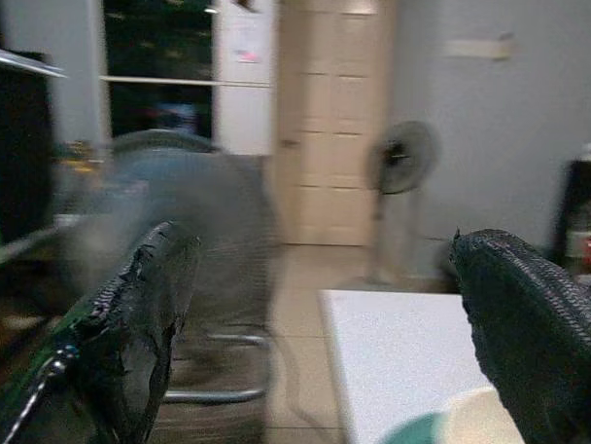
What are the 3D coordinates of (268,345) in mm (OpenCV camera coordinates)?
(-63, 290, 936)

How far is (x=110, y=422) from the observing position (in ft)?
0.210

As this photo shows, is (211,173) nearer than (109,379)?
No

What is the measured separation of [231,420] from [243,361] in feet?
0.408

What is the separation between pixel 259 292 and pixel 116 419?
91.0 centimetres

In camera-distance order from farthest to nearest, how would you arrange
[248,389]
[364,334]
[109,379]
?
[248,389] → [364,334] → [109,379]

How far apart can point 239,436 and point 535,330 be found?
840 mm

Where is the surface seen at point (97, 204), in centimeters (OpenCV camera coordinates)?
(-42.7, -3.7, 85.3)

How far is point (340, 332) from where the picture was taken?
0.579 m

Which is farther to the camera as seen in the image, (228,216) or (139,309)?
(228,216)

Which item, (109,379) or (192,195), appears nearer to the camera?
(109,379)

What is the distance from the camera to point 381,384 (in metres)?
0.467

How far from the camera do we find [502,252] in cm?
8.0

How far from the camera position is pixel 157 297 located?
7.5 cm

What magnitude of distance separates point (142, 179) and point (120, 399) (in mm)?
851

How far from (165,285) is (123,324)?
1.4 centimetres

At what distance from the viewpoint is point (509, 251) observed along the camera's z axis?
0.260 ft

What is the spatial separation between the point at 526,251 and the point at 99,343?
8.0cm

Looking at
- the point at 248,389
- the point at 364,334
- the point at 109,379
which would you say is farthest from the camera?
the point at 248,389

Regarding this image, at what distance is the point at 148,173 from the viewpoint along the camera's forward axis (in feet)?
2.797

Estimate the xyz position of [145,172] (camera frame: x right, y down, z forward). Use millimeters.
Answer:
(-325, -106, 853)

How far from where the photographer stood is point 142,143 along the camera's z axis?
88.1 centimetres

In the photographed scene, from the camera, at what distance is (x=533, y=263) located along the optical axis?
75mm
